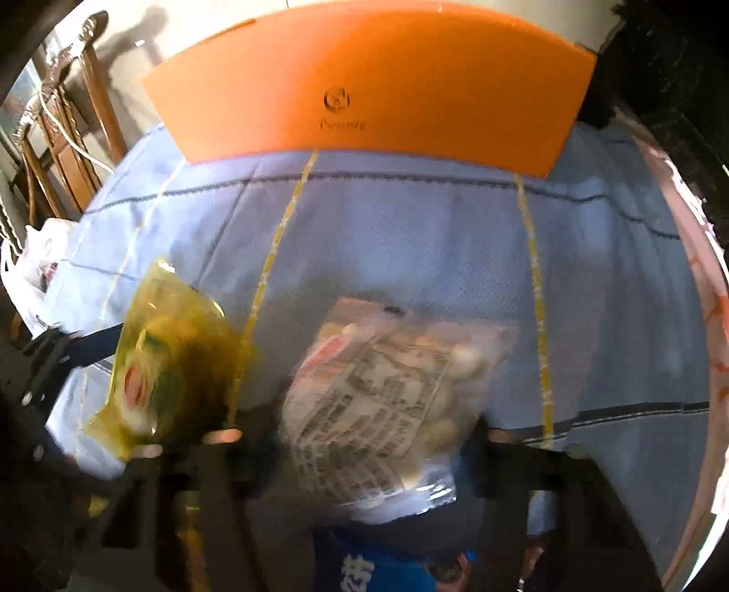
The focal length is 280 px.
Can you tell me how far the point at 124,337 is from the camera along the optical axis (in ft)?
0.285

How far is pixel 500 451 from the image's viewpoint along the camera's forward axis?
0.070m

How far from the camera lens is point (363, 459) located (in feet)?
0.247

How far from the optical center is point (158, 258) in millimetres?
169

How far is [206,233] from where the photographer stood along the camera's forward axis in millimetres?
173

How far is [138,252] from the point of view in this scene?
17.4 centimetres

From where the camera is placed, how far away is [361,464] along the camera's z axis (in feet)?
0.245
